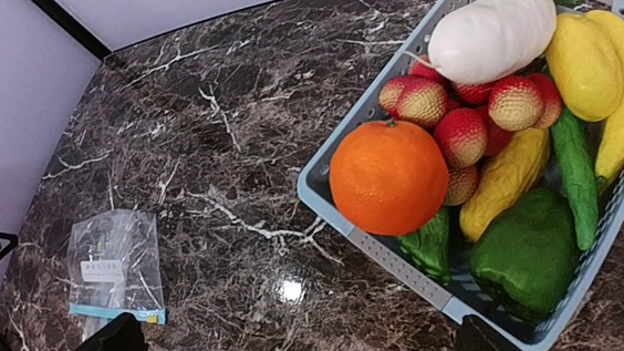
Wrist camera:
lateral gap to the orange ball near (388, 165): 4.9 centimeters to the right.
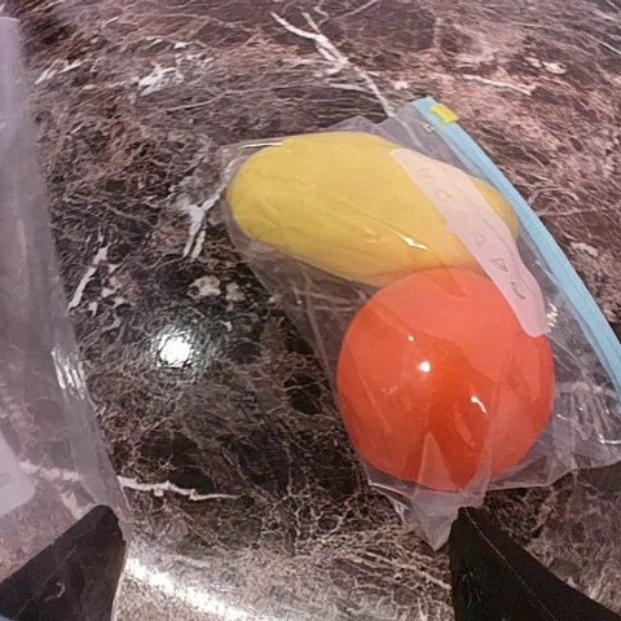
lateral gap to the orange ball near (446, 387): 4.2 centimeters to the right.
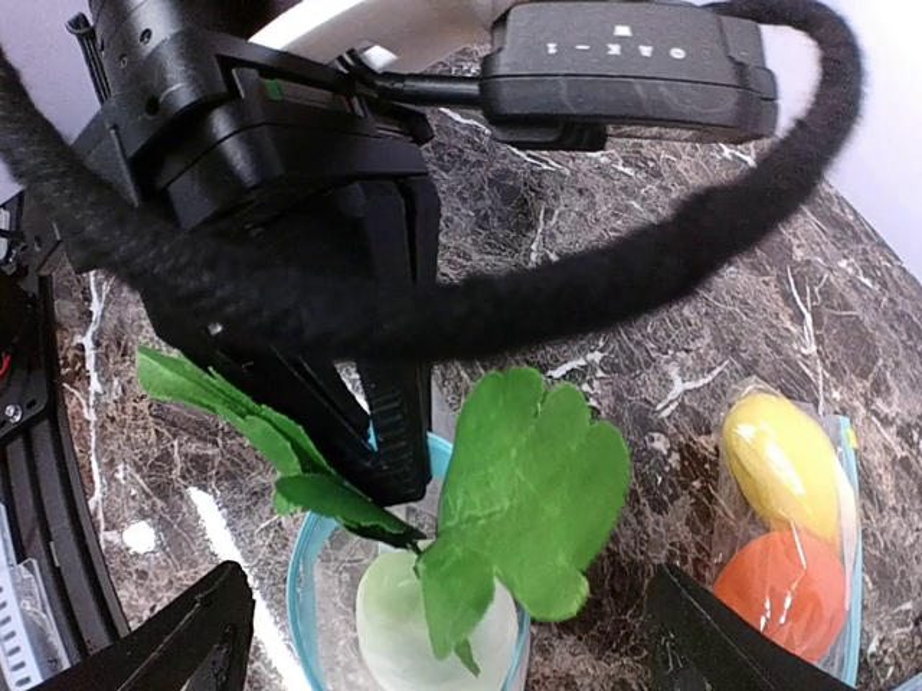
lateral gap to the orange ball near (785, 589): 15.4 centimeters to the right.
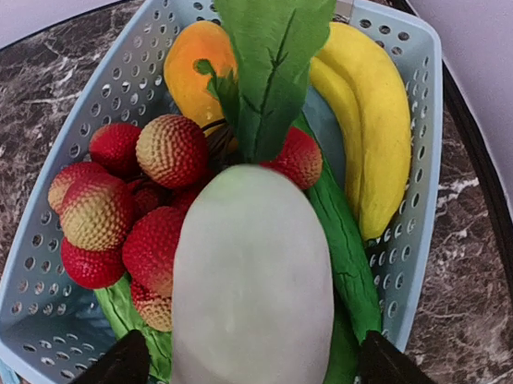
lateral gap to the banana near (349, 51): 6.3 centimeters to the right.
